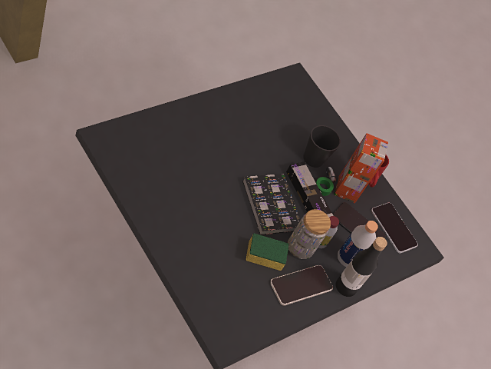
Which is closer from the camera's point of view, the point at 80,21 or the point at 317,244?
the point at 317,244

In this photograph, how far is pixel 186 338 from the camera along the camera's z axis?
114.70 inches

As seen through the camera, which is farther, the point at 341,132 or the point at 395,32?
the point at 395,32

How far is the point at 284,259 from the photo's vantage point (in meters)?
2.34

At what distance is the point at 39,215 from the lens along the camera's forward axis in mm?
3012

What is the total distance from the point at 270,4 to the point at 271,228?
5.740ft

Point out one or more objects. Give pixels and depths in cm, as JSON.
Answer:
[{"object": "jar", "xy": [309, 234], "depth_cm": 231.0}]

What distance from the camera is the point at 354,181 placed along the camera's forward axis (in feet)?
8.18

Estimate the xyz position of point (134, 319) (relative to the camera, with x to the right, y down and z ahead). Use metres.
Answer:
(-0.352, 0.427, 2.899)

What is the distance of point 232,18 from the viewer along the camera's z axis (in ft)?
12.47

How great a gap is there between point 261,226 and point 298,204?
15.5 centimetres

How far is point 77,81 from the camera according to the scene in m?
3.38

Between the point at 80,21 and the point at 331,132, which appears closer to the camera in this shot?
the point at 331,132

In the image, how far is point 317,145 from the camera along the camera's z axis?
8.241 feet

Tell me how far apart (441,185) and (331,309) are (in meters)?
1.41

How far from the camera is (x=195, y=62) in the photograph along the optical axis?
359.8 cm

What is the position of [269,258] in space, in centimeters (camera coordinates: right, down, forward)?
(6.2, 18.9, 232.9)

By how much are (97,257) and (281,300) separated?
2.923ft
